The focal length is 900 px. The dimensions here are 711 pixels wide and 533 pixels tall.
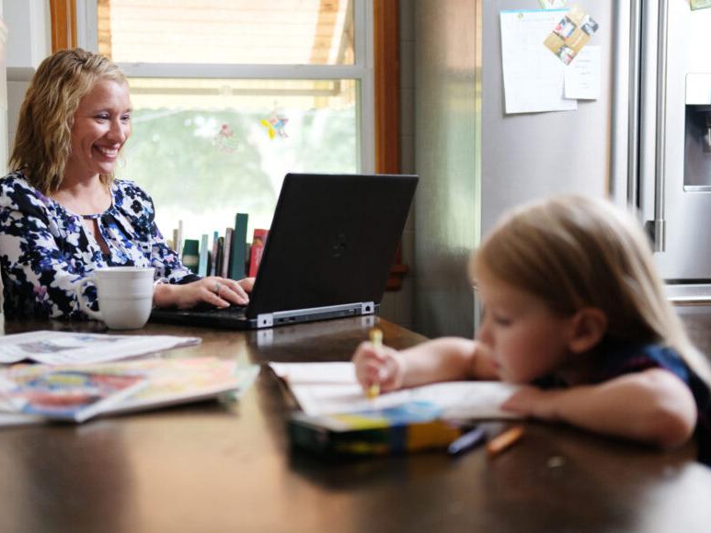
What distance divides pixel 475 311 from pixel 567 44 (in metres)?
0.82

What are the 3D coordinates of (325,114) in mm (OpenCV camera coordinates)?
(-115, -577, 3429)

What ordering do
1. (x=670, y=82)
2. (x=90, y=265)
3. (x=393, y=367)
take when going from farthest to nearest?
(x=670, y=82), (x=90, y=265), (x=393, y=367)

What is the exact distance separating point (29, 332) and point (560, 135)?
1.71 metres

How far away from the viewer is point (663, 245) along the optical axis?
2630mm

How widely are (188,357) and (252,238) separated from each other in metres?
2.14

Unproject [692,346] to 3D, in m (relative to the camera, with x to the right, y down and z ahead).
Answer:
(0.29, 0.07, 0.78)

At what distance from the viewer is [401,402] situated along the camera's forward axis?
799mm

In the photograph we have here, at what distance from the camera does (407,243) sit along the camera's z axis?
345 cm

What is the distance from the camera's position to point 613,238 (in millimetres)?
740

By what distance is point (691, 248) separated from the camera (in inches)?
104

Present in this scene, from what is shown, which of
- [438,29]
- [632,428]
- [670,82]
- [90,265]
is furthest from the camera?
[438,29]

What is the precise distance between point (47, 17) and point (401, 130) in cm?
132

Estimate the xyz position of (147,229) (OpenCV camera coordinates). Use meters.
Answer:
(-0.49, -0.09, 2.11)

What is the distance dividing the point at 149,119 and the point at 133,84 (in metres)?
0.15

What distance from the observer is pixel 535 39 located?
103 inches

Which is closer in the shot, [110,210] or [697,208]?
[110,210]

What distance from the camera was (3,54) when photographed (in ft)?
7.49

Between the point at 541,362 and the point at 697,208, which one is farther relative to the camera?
the point at 697,208

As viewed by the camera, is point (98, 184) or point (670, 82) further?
point (670, 82)

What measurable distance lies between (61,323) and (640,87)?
179 centimetres

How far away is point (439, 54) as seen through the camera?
3085mm

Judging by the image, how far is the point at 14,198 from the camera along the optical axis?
5.81ft
